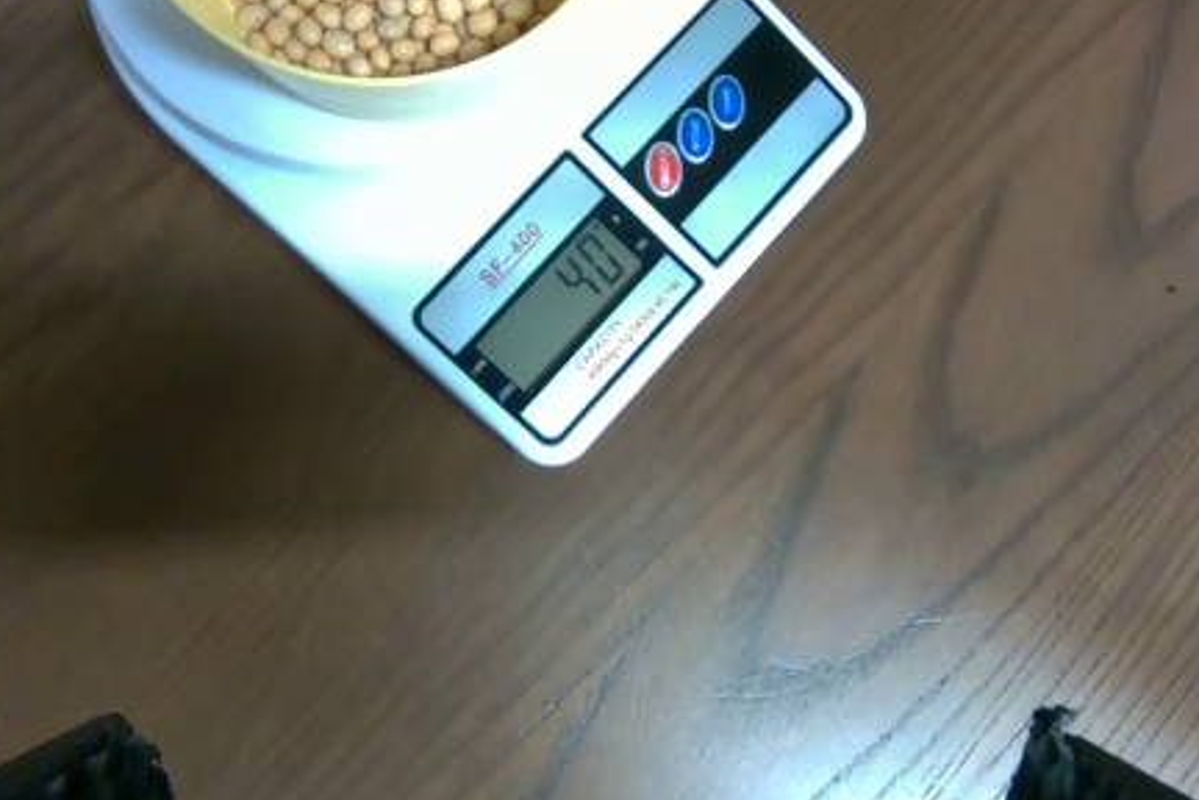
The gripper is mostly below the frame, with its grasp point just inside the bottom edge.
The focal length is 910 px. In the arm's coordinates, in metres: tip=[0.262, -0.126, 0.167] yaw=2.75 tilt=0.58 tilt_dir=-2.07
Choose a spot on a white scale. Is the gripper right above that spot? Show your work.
White scale: pixel (614, 243)
Where the gripper would land: (546, 649)
Gap right in the image ≈ 0.017 m
Gap up in the image ≈ 0.118 m
Image right, in the arm's axes = (cos(yaw), sin(yaw)) = (cos(2.75), sin(2.75)) = (-0.924, 0.382)
Image up, in the arm's axes = (-sin(yaw), cos(yaw)) = (-0.382, -0.924)
Move = gap right × image right + gap up × image up = 0.017 × (-0.924, 0.382) + 0.118 × (-0.382, -0.924) = (-0.061, -0.103) m
Goal = tip + move = (0.262, -0.126) + (-0.061, -0.103) = (0.201, -0.229) m
Length of the move = √((-0.061)² + (-0.103)²) = 0.120 m
Lined up (within 0.02 m)? 0.120 ≥ 0.02, so no
